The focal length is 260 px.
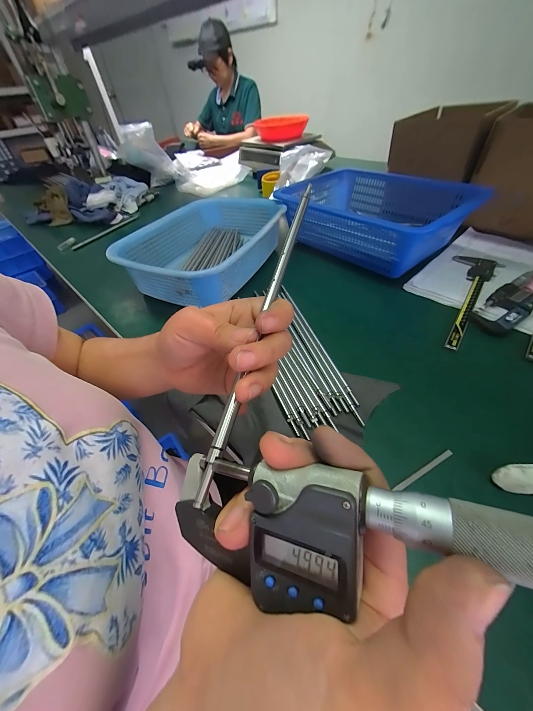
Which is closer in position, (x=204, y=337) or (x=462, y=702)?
(x=462, y=702)

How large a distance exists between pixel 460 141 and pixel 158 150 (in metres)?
0.93

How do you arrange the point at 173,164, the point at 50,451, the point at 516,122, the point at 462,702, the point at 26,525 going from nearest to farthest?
the point at 462,702
the point at 26,525
the point at 50,451
the point at 516,122
the point at 173,164

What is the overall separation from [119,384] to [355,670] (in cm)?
26.1

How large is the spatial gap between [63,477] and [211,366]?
0.11m

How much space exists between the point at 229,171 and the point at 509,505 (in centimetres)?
112.4

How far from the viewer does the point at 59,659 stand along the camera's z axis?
11.5cm

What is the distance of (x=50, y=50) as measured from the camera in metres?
0.80

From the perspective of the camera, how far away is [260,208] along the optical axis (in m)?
0.58

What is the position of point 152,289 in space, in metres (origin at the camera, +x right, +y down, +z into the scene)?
(-0.200, -0.117, 0.454)

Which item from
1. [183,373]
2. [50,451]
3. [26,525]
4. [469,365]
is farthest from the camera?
[469,365]

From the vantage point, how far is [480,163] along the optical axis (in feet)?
1.75

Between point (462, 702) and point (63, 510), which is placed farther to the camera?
point (63, 510)

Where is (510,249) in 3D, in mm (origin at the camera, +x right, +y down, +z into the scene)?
(479, -208, 505)

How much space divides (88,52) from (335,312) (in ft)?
4.70

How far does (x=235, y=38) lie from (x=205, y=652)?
6.788 feet

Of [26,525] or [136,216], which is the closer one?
[26,525]

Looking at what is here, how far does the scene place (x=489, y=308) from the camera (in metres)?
0.40

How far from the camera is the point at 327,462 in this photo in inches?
4.10

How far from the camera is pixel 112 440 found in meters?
0.19

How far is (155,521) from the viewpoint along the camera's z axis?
235 millimetres

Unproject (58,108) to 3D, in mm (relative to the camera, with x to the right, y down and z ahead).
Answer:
(-679, -805, 841)

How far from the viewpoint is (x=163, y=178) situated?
0.96 metres
